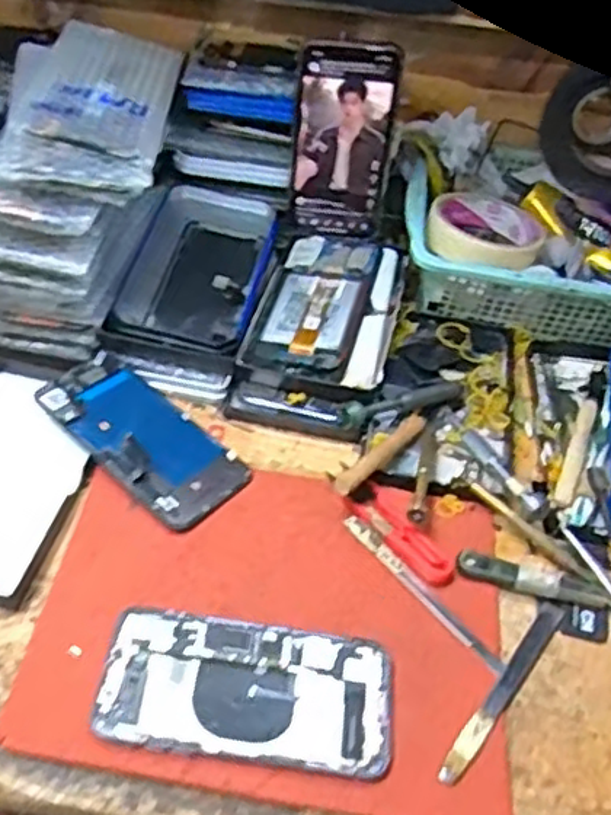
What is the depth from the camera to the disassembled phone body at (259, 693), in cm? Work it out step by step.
Edge pixels: (102, 671), (391, 713)
Real span parallel to the image plane: about 15.4 cm
Apparent span = sqrt((391 - 102)^2 + (713 - 671)^2) = 292 px
Focal length: about 810 px
Depth = focal length * real span / apparent span = 810 * 15.4 / 292 = 42.7 cm
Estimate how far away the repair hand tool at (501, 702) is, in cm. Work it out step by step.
Edge pixels: (557, 605), (444, 783)
Real span parallel to the image plane: about 11.3 cm
Apparent span = sqrt((557 - 444)^2 + (783 - 605)^2) = 211 px
Depth = focal length * real span / apparent span = 810 * 11.3 / 211 = 43.4 cm
